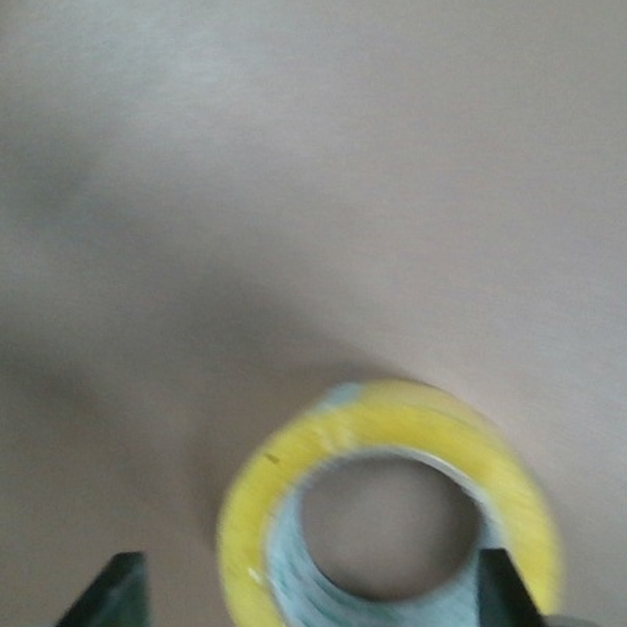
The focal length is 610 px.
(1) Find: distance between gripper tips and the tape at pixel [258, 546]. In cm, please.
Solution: 4.3
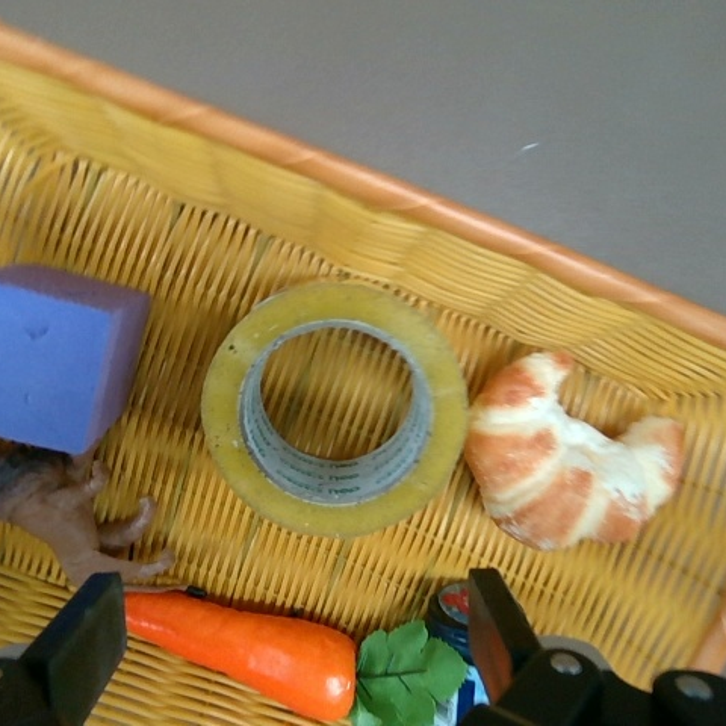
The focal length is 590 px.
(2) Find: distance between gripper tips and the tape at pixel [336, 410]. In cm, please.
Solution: 13.8
